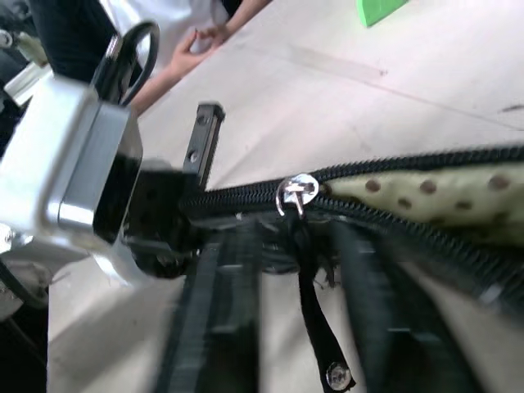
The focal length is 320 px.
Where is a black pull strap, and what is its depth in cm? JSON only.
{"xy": [336, 374], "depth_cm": 8.8}
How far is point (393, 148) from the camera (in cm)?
23.3
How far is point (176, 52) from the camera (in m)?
0.714
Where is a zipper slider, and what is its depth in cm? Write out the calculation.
Pixel: (299, 190)
Opposite edges: (279, 185), (308, 202)
Span in the image = √((308 − 279)² + (202 − 185)²) = 34 px
Real span ≈ 1.0 cm
Distance from the camera = focal length × real span ÷ span in the image = 320 × 1.0 ÷ 34 = 9.4 cm
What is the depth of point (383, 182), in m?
0.086
